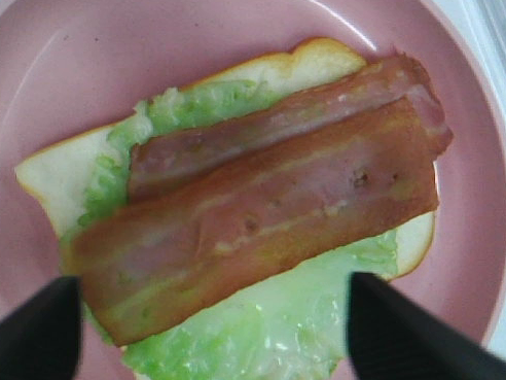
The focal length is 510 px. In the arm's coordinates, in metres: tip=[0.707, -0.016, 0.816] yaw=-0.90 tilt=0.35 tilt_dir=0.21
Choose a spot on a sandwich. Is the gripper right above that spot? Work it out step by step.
Sandwich: pixel (216, 215)
Where the gripper would land: (187, 265)
Error right in the picture: about 0.009 m
Error up in the picture: about 0.017 m
Picture right, in the arm's axes = (cos(yaw), sin(yaw)) = (cos(-0.90), sin(-0.90)) = (0.622, -0.783)
Picture up, in the arm's axes = (-sin(yaw), cos(yaw)) = (0.783, 0.622)
Move = error right * picture right + error up * picture up = 0.009 * (0.622, -0.783) + 0.017 * (0.783, 0.622) = (0.019, 0.004) m
Target = tip + move = (0.707, -0.016) + (0.019, 0.004) = (0.726, -0.012) m
Length of the move = sqrt(0.019^2 + 0.004^2) = 0.019 m
Lined up (within 0.02 m)? 0.019 < 0.02, so yes
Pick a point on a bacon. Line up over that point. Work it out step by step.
Bacon: pixel (332, 186)
Where the gripper would land: (187, 265)
Error right in the picture: about 0.050 m
Error up in the picture: about 0.027 m
Picture right, in the arm's axes = (cos(yaw), sin(yaw)) = (cos(-0.90), sin(-0.90)) = (0.622, -0.783)
Picture up, in the arm's axes = (-sin(yaw), cos(yaw)) = (0.783, 0.622)
Move = error right * picture right + error up * picture up = 0.050 * (0.622, -0.783) + 0.027 * (0.783, 0.622) = (0.052, -0.022) m
Target = tip + move = (0.707, -0.016) + (0.052, -0.022) = (0.759, -0.038) m
Length of the move = sqrt(0.052^2 + (-0.022)^2) = 0.056 m
Lined up to begin with (within 0.02 m)? 0.056 >= 0.02, so no
